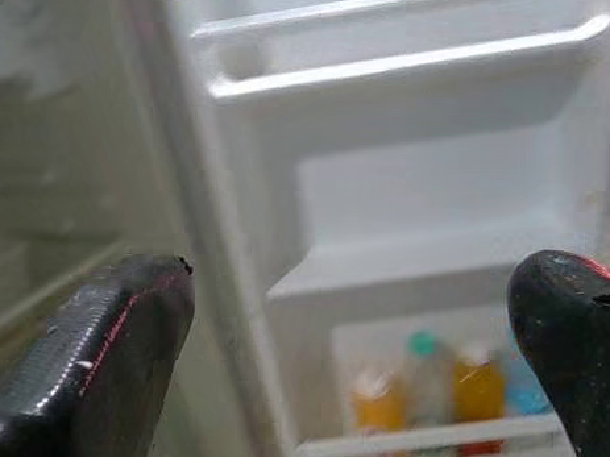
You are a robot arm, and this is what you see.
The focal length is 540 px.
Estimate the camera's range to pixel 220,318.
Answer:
64.6 cm
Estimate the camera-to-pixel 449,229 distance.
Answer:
56.0 cm
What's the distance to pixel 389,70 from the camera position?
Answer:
45.0 cm
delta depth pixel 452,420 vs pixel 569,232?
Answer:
10.2 cm
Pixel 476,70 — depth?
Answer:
47.2 cm
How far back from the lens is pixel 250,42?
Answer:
45.9 cm
